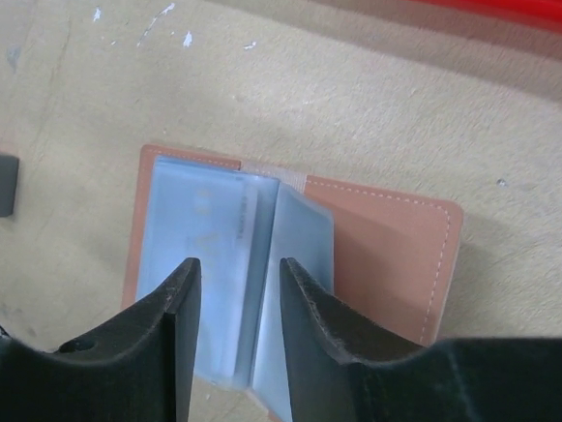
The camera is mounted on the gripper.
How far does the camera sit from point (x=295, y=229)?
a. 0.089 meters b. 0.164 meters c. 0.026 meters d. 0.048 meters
b
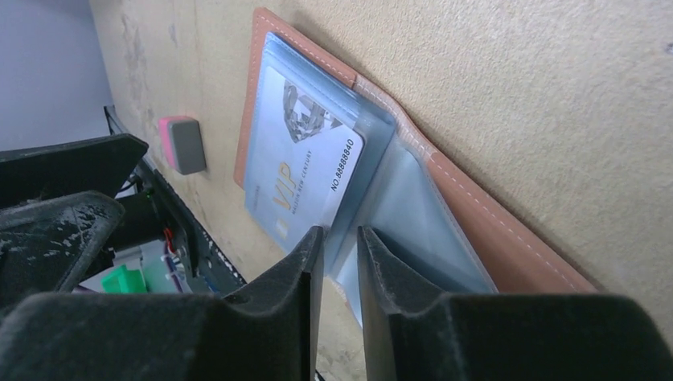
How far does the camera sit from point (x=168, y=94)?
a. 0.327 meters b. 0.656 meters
a
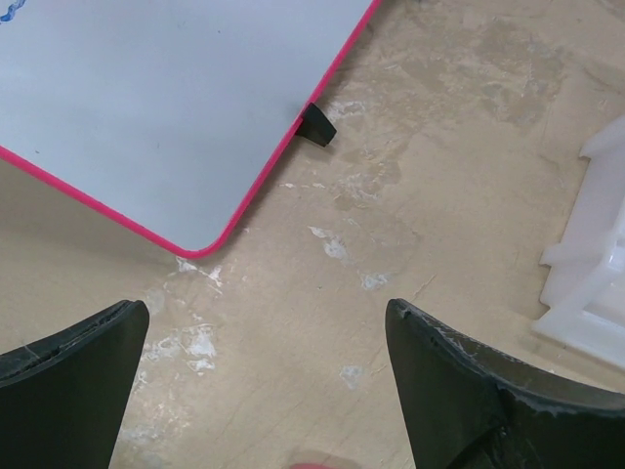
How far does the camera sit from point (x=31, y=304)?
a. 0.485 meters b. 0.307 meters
b
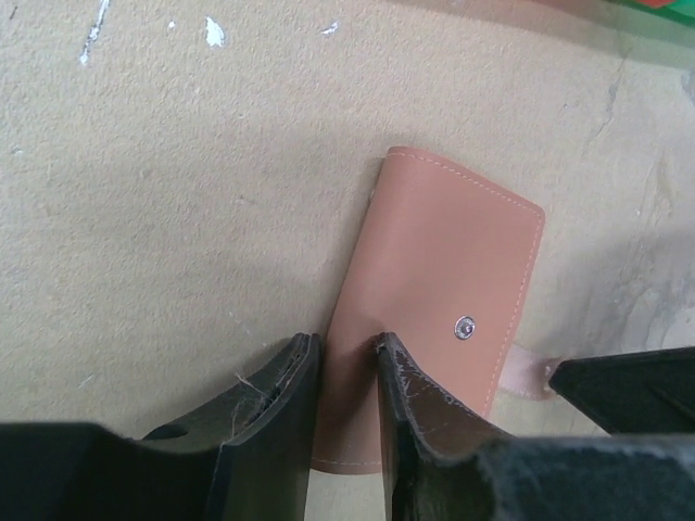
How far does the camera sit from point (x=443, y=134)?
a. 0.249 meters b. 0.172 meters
b
